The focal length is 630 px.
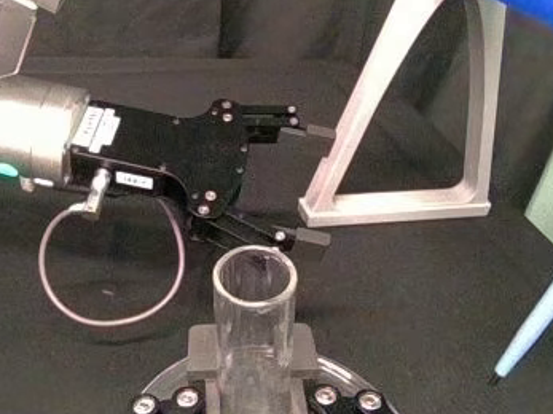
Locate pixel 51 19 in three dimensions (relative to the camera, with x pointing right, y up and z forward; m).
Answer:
(-0.276, 0.230, 0.730)

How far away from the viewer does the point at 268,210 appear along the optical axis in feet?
1.739

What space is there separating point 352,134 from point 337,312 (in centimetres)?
13.2

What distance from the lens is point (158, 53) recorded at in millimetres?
787

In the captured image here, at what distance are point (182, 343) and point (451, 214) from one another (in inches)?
10.89

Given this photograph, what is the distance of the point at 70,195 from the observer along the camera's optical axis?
1.636ft

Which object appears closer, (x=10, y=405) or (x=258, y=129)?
(x=10, y=405)

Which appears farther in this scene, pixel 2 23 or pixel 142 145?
pixel 142 145

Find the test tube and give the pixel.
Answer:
(255, 338)

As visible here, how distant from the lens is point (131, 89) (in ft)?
2.276

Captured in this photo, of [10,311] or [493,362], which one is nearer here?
[10,311]

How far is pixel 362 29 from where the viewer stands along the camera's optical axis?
0.830 meters

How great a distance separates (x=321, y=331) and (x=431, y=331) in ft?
0.246

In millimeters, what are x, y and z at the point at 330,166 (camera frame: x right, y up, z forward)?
(41, 32, 496)

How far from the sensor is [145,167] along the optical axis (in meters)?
0.339

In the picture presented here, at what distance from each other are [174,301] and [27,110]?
16.2cm

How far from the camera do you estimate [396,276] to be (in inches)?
19.11

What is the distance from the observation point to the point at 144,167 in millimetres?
339
